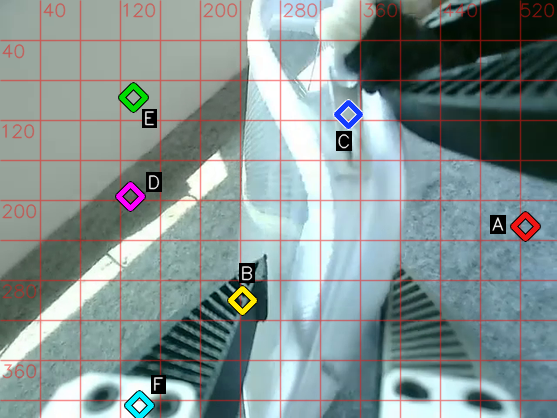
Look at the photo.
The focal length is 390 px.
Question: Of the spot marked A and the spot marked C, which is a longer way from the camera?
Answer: The spot marked A

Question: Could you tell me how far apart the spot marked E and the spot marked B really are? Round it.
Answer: 40 centimeters

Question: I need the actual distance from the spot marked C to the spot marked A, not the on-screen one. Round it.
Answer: 22 centimeters

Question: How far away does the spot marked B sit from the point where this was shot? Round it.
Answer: 11 centimeters

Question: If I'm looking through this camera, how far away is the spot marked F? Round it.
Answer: 7 centimeters

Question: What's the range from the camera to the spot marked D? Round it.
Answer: 44 centimeters

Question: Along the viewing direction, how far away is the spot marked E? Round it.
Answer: 45 centimeters

